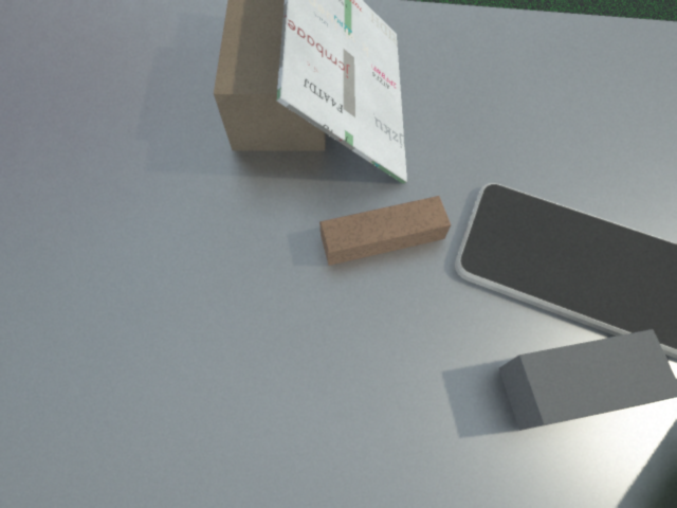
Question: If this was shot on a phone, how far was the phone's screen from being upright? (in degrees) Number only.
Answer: 65

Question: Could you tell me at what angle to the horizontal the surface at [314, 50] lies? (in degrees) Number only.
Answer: 46

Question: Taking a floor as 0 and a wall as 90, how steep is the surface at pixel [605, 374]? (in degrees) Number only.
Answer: 0

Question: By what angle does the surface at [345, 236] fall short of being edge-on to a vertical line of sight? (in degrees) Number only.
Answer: 90

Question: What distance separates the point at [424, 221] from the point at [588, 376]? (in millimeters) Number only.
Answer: 119

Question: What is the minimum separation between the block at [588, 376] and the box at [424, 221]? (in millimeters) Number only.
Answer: 85

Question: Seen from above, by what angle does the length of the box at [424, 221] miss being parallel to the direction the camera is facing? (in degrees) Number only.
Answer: 76

